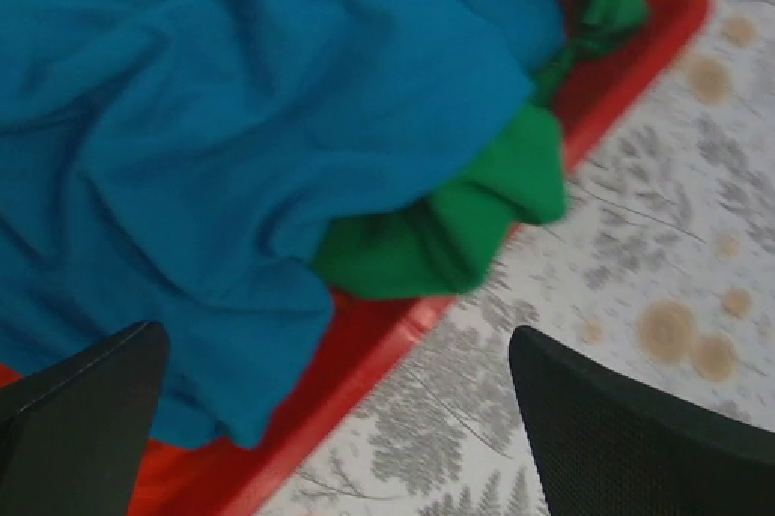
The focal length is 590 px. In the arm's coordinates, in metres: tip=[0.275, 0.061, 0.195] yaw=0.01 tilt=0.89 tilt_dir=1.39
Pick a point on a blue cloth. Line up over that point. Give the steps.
Blue cloth: at (118, 140)
Spot straight below the gripper: (290, 312)
Offset right in the image ≈ -0.059 m
Offset up in the image ≈ 0.059 m
Image right, in the arm's axes = (cos(yaw), sin(yaw)) = (cos(0.01), sin(0.01)) = (1.000, 0.010)
Image up, in the arm's axes = (-sin(yaw), cos(yaw)) = (-0.010, 1.000)
Move = offset right × image right + offset up × image up = -0.059 × (1.000, 0.010) + 0.059 × (-0.010, 1.000) = (-0.060, 0.058) m
Target = tip + move = (0.275, 0.061) + (-0.060, 0.058) = (0.215, 0.119) m
Length of the move = √((-0.060)² + 0.058²) = 0.083 m
Lined up before moving (within 0.02 m)? 0.083 ≥ 0.02, so no
